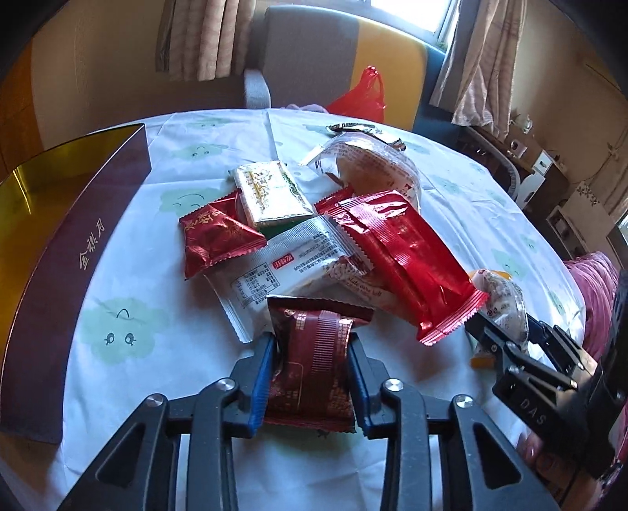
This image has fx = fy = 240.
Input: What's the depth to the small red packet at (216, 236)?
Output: about 0.139 m
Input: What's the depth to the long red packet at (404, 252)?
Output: about 0.143 m
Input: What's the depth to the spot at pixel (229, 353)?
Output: about 0.119 m
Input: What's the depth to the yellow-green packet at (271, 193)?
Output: about 0.177 m
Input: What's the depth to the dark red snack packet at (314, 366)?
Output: about 0.098 m
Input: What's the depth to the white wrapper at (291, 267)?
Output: about 0.137 m
